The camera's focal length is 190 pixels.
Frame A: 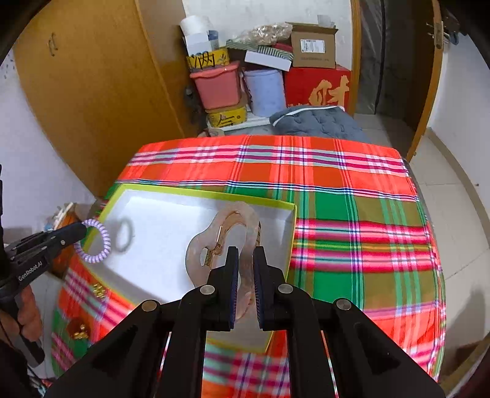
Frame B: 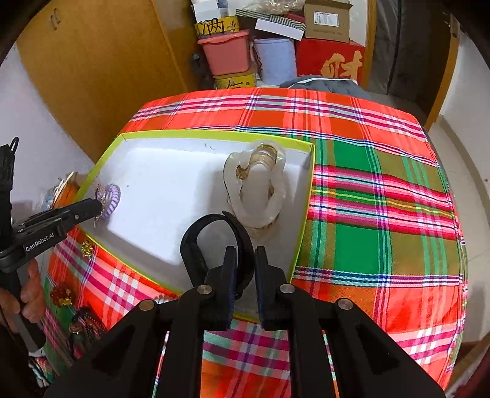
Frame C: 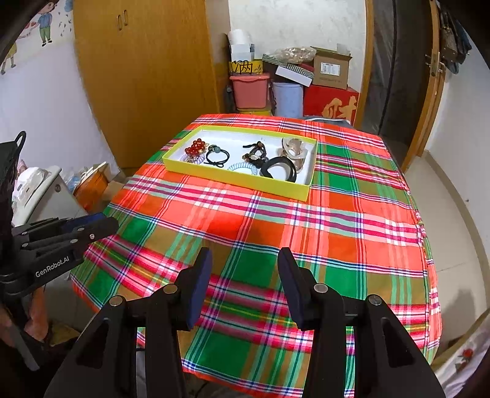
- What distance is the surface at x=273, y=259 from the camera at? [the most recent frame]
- 8.7 in
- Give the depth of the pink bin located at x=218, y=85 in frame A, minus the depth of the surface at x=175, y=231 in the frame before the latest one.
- 21.6 in
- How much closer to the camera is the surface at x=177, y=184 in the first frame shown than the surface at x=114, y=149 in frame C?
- 28.2 in
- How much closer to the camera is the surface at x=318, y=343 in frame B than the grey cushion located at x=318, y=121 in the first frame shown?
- 25.7 in
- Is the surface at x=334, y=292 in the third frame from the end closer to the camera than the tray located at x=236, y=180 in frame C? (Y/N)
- Y
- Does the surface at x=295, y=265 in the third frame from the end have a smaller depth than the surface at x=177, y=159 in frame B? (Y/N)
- Y
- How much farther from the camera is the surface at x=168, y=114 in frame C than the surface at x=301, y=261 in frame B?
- 26.5 in
